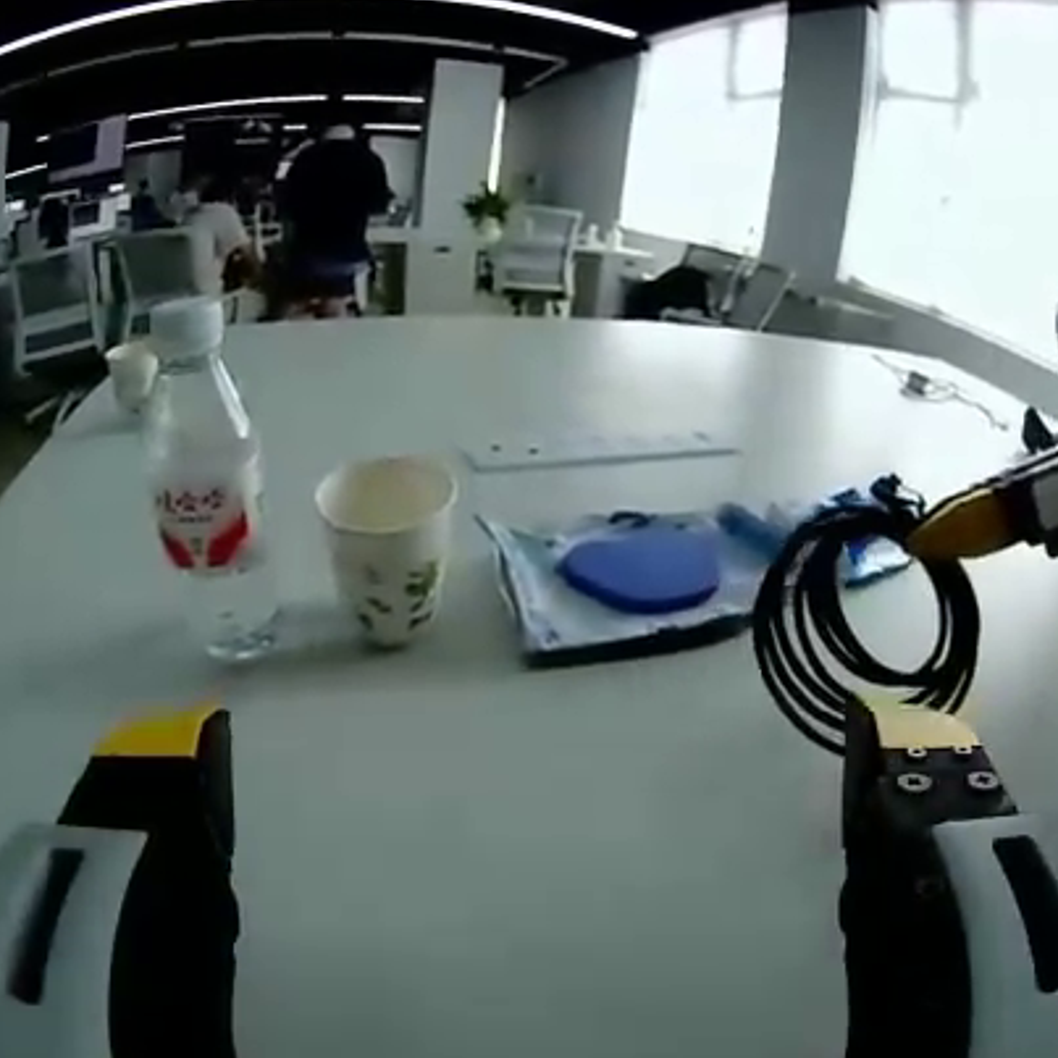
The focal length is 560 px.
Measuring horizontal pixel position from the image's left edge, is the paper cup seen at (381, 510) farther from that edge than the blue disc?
no
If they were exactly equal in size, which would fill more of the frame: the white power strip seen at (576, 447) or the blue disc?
the blue disc
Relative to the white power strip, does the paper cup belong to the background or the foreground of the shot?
the foreground
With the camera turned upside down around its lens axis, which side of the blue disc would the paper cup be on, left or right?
right
